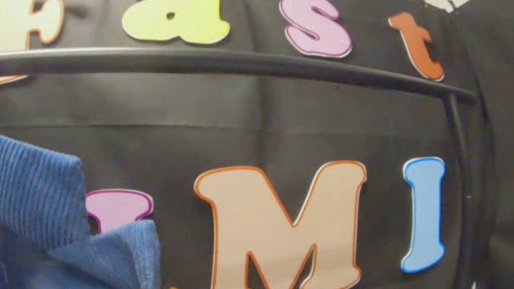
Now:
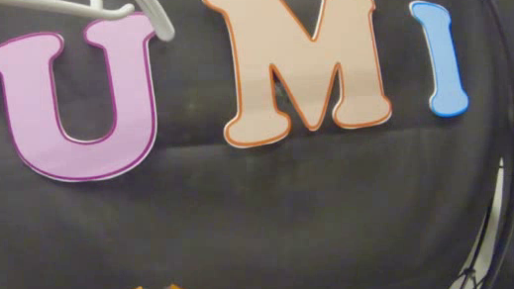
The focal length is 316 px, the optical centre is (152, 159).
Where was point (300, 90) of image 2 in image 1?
[272, 271]
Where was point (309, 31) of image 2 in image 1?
[292, 216]
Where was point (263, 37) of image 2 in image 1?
[246, 228]
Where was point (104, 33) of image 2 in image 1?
[101, 205]
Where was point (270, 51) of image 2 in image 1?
[250, 240]
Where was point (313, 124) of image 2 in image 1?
out of view
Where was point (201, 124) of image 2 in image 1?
out of view
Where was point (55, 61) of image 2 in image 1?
hidden
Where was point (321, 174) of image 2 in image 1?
out of view
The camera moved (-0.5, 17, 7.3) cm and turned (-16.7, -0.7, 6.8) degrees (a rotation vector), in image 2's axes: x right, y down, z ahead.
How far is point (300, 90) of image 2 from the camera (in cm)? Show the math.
Same point in image 1: (272, 271)
Lens distortion: too large to triangulate
Depth ≈ 45.7 cm
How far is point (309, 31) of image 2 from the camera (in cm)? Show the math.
Same point in image 1: (292, 216)
Lens distortion: too large to triangulate
Depth ≈ 44.1 cm
